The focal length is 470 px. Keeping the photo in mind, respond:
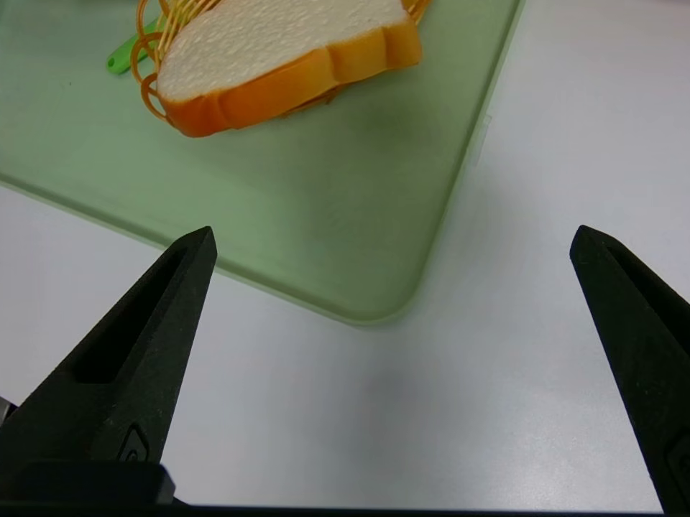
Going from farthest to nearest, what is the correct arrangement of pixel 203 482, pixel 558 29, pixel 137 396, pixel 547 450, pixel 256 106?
pixel 203 482 → pixel 558 29 → pixel 547 450 → pixel 256 106 → pixel 137 396

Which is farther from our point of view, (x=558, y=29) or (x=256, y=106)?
(x=558, y=29)

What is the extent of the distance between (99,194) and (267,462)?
0.214 meters

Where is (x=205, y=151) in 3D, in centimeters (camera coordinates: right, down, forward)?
(-9.1, -7.0, 30.7)

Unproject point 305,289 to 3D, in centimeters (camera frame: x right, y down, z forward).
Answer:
(-2.4, 1.8, 28.1)

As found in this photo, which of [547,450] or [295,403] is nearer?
[547,450]

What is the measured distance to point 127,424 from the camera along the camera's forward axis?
0.073m

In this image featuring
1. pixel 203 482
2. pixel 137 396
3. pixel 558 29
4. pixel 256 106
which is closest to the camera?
pixel 137 396

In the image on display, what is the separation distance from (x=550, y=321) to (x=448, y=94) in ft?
0.462

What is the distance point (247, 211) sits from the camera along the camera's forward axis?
29.6cm

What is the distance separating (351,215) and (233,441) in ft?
0.507

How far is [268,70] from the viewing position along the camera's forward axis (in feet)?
0.680

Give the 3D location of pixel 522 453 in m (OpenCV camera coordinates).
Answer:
(0.093, 0.103, 0.242)

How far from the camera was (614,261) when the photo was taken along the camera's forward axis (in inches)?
3.78

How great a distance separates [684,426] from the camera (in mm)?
71

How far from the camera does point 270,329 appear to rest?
28.5 centimetres

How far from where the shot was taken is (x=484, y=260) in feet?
0.846

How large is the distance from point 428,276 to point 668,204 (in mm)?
129

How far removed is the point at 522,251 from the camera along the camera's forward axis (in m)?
0.253

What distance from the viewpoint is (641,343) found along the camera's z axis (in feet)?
0.278

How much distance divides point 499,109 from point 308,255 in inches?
5.48

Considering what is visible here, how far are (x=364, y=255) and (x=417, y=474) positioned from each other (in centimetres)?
12.6

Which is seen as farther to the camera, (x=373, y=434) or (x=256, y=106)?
(x=373, y=434)
